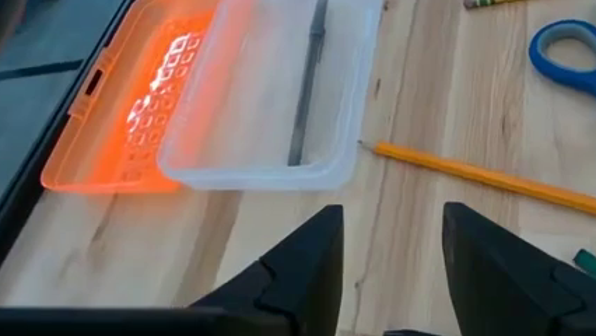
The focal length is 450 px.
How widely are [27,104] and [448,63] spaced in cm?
274.1

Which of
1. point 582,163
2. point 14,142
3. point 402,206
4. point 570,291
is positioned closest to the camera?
point 570,291

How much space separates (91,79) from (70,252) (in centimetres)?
15.6

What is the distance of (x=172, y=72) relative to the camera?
42.0cm

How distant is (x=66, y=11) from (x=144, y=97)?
2.954 meters

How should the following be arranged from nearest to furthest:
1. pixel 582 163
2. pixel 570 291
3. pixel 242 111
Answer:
pixel 570 291 < pixel 582 163 < pixel 242 111

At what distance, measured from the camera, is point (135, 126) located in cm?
40.3

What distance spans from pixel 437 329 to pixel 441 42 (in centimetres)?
18.3

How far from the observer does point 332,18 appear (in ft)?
1.156

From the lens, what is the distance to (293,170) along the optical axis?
0.257 meters

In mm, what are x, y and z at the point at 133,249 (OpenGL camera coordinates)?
(-116, -58, -342)

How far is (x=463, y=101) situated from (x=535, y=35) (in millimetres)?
57

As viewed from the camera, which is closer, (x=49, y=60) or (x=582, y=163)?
(x=582, y=163)

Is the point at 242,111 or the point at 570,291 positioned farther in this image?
the point at 242,111

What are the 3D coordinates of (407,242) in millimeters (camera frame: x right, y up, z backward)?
(59, -40, -240)

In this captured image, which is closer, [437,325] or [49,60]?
[437,325]

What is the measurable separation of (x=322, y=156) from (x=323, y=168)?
0.041 metres

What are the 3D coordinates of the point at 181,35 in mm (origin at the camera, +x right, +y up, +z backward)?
(-110, 126, -442)

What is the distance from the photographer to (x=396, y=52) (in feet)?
1.015

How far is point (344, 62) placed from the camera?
323 millimetres

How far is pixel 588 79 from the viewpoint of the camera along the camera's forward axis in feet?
0.718

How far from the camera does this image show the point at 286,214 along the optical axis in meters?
0.289

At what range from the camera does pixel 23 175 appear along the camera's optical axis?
1.423 ft
